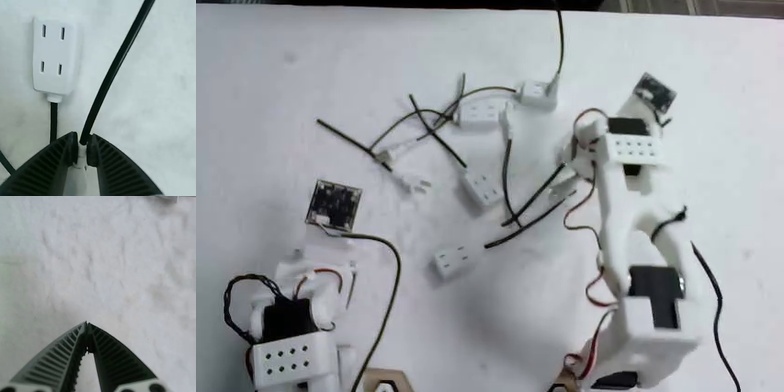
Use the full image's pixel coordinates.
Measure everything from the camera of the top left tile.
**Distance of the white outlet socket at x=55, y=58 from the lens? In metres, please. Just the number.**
0.150

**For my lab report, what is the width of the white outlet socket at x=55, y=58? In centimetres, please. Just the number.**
3.4

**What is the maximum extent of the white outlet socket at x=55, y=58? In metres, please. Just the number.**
0.059

